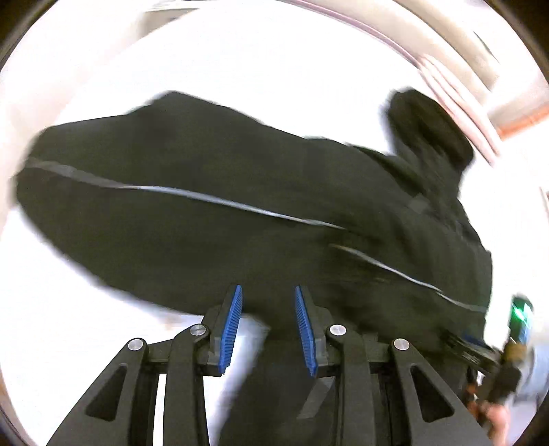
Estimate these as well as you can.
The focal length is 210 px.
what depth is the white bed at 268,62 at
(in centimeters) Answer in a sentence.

Along the camera's viewing axis, the white bed at 268,62 is 31.0 cm out.

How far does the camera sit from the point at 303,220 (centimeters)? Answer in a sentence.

The range from the camera to the point at 303,220 is 18.6 cm.

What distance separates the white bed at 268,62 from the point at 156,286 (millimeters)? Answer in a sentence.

Measured point to point, the white bed at 268,62 and the point at 156,286 are 421 mm apart.

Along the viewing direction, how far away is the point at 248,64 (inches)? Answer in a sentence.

From the viewpoint of this photo, the point at 248,64 is 11.6 in away.

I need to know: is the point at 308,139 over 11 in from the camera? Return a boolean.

False

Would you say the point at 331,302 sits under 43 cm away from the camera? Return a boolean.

True

